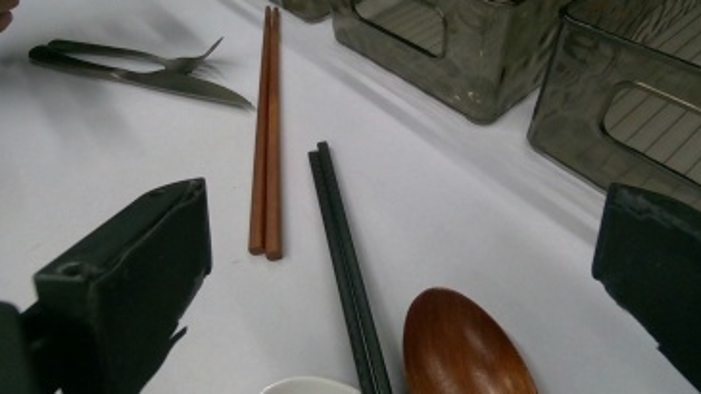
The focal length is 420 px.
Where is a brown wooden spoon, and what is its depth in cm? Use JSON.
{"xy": [461, 358], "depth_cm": 14.5}
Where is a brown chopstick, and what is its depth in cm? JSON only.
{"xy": [267, 221], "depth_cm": 20.7}
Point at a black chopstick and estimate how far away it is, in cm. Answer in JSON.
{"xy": [369, 360], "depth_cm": 15.6}
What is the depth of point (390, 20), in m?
0.33
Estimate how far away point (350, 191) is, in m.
0.22
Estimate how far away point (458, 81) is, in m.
0.24
